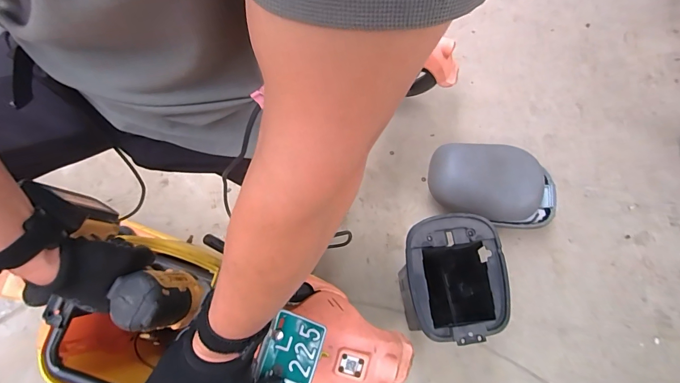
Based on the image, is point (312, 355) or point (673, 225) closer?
point (312, 355)

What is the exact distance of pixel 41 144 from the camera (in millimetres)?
416

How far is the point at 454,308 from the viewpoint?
42.63 inches

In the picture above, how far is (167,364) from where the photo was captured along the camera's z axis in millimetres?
301

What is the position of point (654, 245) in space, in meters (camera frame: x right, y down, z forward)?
(1.088, 0.187, 1.185)

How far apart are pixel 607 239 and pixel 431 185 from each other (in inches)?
25.72

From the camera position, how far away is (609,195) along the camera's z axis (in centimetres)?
126.0

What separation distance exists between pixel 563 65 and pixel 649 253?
0.913 meters

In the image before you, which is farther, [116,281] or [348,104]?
[116,281]

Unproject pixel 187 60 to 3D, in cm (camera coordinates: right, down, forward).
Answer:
(-10.4, -8.9, 23.4)

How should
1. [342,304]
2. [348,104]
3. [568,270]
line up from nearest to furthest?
[348,104] < [342,304] < [568,270]

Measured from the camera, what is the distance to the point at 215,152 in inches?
14.61

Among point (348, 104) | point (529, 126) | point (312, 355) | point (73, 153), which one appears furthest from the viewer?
point (529, 126)

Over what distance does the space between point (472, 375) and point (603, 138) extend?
106.8 centimetres

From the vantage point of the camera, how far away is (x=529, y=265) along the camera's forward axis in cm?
118.1

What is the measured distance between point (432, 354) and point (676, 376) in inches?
28.32

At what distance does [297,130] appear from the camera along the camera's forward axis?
154 millimetres

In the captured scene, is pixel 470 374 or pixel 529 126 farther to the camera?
pixel 529 126

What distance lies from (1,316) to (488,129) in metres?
1.858

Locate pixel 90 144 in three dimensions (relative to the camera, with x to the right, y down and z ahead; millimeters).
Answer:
(-315, -59, 432)

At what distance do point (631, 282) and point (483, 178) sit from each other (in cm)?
60.6

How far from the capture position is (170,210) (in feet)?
4.125

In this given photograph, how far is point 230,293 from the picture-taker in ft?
0.792
